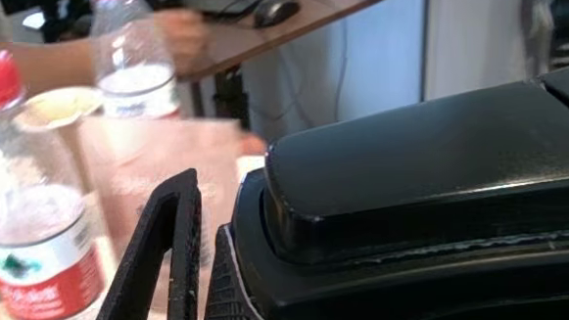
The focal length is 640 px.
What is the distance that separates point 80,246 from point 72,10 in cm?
110.6

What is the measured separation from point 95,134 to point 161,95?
14.6cm

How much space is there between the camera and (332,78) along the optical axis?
6.627 ft

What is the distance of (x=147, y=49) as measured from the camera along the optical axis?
506mm

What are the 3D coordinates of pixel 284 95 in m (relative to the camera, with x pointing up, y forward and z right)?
(0.200, 2.065, -0.007)

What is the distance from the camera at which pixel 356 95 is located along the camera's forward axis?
79.50 inches

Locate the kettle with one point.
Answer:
[568,162]

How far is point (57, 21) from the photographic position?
1.320 meters

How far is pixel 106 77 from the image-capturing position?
0.501 metres

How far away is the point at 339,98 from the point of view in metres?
2.035

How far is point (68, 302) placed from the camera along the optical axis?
35.5 cm

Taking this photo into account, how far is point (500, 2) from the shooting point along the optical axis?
1.791m

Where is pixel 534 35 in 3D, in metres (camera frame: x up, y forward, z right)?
(0.260, 1.450, 0.526)
